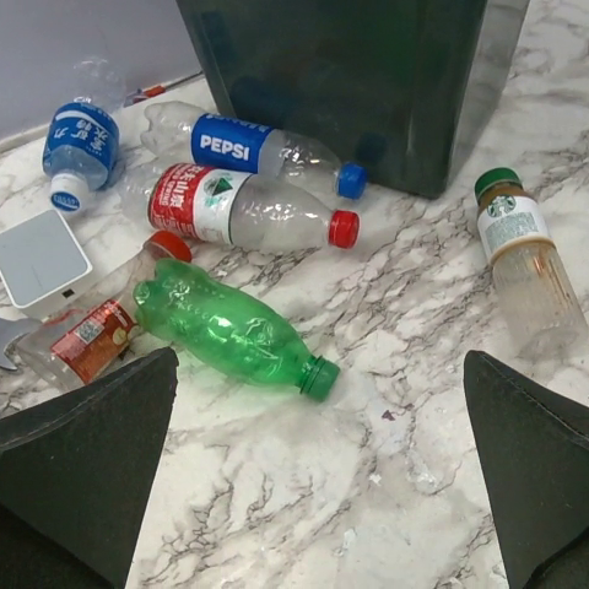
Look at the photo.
Prompt: is the green bottle left of your jaws?
[A] Yes [B] No
Response: A

Prompt: Determine which of the marble and the cap at (344, 227) is farther from the gripper's fingertips and name it.
[A] the cap [B] the marble
Response: A

Prompt: Measured from the green bottle, is the marble up or down in the camera frame?
[A] down [B] up
Response: A

